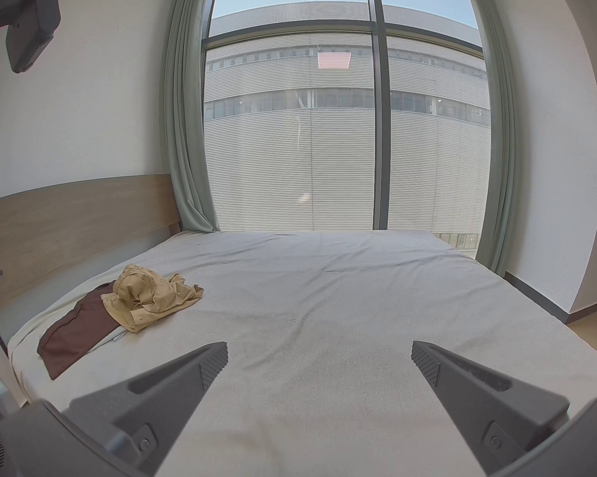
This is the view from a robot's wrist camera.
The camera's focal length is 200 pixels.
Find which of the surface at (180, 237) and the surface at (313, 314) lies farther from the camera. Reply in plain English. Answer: The surface at (180, 237) lies farther out.
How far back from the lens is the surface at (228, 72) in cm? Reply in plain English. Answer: That's 133.0 centimeters.
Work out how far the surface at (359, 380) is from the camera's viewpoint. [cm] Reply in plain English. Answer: Somewhere near 32.3 centimeters.
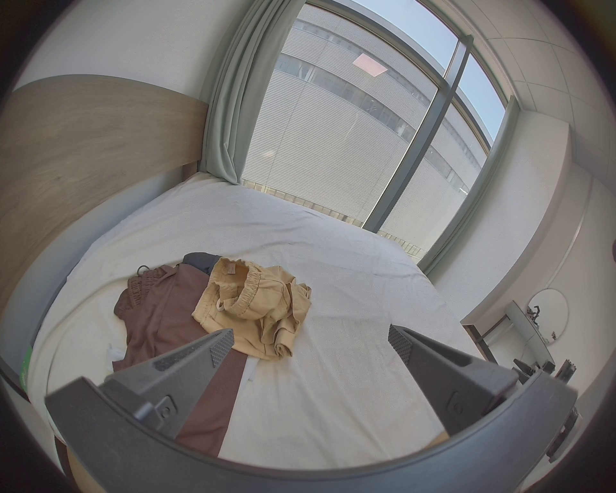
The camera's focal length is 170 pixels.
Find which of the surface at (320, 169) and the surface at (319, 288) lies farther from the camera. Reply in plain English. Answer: The surface at (320, 169) lies farther out.
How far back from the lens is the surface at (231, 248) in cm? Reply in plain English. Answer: That's 56.4 centimeters.
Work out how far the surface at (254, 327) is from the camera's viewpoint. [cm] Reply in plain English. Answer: Somewhere near 36.0 centimeters.
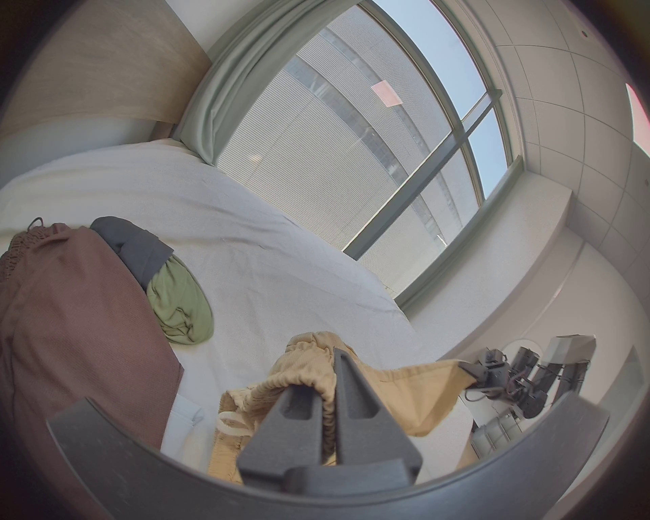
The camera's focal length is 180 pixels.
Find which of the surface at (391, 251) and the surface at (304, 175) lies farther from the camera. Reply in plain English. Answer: The surface at (391, 251) lies farther out.
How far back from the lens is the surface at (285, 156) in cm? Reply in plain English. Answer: That's 105.6 centimeters.
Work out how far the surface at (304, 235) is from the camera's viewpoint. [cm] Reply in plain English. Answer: Somewhere near 103.7 centimeters.
